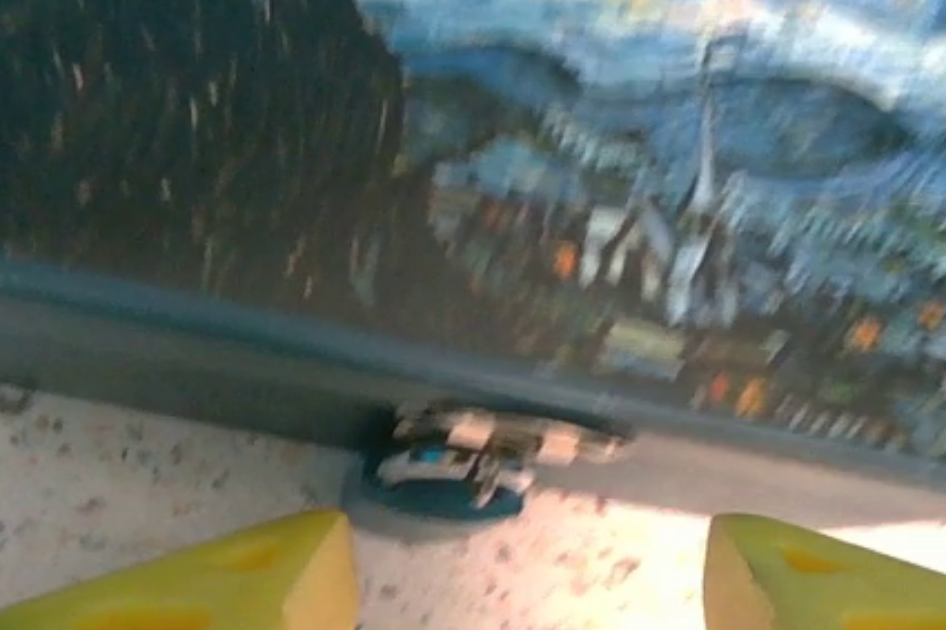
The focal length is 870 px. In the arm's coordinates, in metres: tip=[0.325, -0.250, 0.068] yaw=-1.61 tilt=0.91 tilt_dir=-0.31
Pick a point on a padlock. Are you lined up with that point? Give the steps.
Padlock: at (461, 459)
Where the gripper would land if it went straight down: (417, 572)
Gap right in the picture ≈ -0.005 m, ignoring height (the point only appears right of the landing spot because of the viewpoint)
Gap up in the picture ≈ 0.011 m
Picture right, in the arm's axes = (cos(yaw), sin(yaw)) = (cos(-1.61), sin(-1.61)) = (-0.039, -0.999)
Picture up, in the arm's axes = (-sin(yaw), cos(yaw)) = (0.999, -0.039)
Move = gap right * picture right + gap up * picture up = -0.005 * (-0.039, -0.999) + 0.011 * (0.999, -0.039) = (0.011, 0.005) m
New position = tip + move = (0.325, -0.250) + (0.011, 0.005) = (0.336, -0.245) m
Distance to move = sqrt(0.011^2 + 0.005^2) = 0.012 m
Lined up (within 0.02 m)? 0.012 < 0.02, so yes
